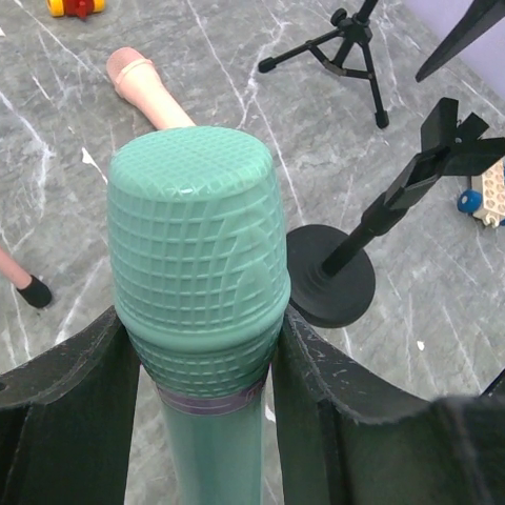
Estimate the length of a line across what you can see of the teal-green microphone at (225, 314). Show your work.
Physical size ≈ 3.9 cm
Edges: (123, 323), (284, 309)
Size in the image = sqrt((284 - 123)^2 + (323 - 309)^2) = 162 px
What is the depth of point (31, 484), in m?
0.061
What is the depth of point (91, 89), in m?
0.499
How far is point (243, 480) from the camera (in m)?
0.152
